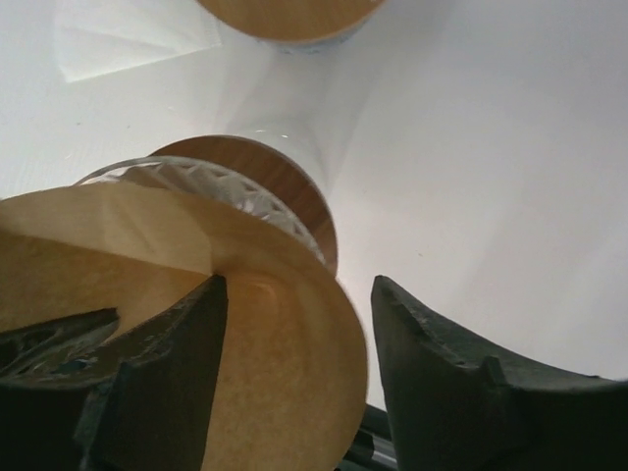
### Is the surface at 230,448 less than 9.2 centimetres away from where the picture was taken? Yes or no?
No.

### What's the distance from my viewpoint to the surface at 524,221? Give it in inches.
12.5 inches.

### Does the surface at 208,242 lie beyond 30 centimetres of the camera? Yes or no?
No.

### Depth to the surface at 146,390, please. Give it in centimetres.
7.0 centimetres.

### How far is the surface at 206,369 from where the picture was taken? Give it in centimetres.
11.4 centimetres.

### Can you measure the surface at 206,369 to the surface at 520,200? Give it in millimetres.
275 millimetres.

